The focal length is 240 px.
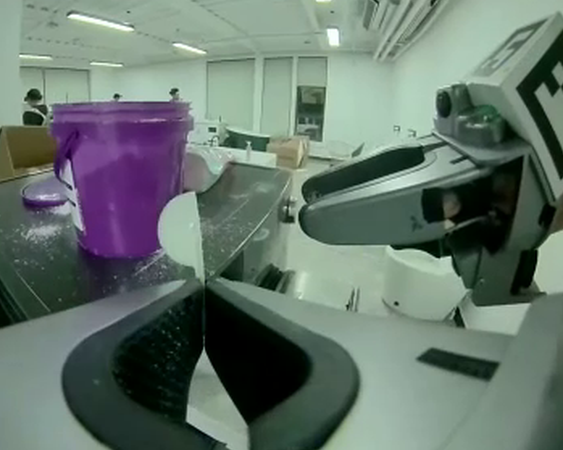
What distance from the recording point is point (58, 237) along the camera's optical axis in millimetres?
221

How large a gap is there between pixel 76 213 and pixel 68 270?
6.0 centimetres

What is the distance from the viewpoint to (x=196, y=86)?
13.003ft

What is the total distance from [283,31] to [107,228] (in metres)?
4.98

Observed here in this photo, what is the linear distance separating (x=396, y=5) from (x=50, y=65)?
18.936ft

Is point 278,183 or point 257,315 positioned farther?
point 278,183

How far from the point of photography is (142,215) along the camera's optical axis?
21.7 centimetres

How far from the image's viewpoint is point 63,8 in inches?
63.94

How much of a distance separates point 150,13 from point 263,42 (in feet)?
7.10

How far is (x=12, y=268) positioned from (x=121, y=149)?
17.8cm

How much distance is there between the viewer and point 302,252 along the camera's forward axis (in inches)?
98.02

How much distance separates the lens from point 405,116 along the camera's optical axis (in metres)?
3.82

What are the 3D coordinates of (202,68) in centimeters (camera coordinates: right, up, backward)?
(-136.9, 297.3, -383.9)

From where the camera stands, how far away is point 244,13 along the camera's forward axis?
2.91m

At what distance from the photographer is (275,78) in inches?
166.43

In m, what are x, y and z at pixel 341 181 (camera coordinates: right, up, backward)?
(0.048, 0.033, -0.199)

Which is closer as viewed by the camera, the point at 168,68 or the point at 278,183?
the point at 278,183

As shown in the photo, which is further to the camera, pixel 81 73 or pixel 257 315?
pixel 81 73

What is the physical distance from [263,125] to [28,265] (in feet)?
15.94

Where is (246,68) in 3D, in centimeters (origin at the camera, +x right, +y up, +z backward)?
(-53.2, 299.8, -408.1)

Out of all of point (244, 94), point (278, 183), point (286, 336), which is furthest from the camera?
point (244, 94)

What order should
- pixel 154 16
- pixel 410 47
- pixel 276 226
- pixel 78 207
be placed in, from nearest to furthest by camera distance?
1. pixel 78 207
2. pixel 276 226
3. pixel 154 16
4. pixel 410 47

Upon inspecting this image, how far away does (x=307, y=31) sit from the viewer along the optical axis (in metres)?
3.63
